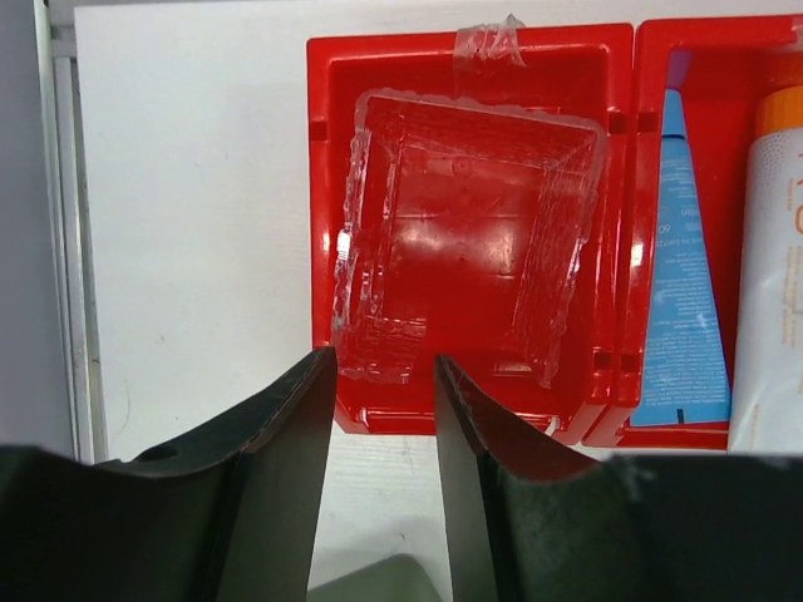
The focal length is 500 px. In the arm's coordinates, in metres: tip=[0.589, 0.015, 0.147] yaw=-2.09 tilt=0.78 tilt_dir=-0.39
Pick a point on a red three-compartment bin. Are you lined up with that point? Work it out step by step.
Red three-compartment bin: pixel (604, 74)
Spot straight below the gripper: (420, 313)
Offset right in the picture ≈ 0.072 m
Offset up in the picture ≈ 0.098 m
Picture right, in the arm's axes = (cos(yaw), sin(yaw)) = (cos(-2.09), sin(-2.09)) = (-0.496, -0.868)
Picture up, in the arm's axes = (-sin(yaw), cos(yaw)) = (0.868, -0.496)
Move = offset right × picture right + offset up × picture up = 0.072 × (-0.496, -0.868) + 0.098 × (0.868, -0.496) = (0.049, -0.111) m
Goal = tip + move = (0.589, 0.015) + (0.049, -0.111) = (0.638, -0.096) m
Distance to move = √(0.049² + (-0.111)²) = 0.121 m
Lined up (within 0.02 m)? 0.121 ≥ 0.02, so no
